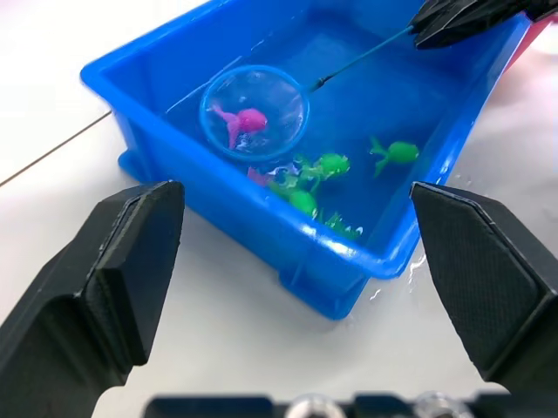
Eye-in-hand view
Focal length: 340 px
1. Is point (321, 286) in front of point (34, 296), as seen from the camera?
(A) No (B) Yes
(A) No
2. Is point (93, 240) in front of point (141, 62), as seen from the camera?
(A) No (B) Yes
(B) Yes
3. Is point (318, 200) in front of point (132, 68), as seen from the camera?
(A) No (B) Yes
(A) No
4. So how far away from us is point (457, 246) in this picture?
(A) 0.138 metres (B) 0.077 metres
(B) 0.077 metres
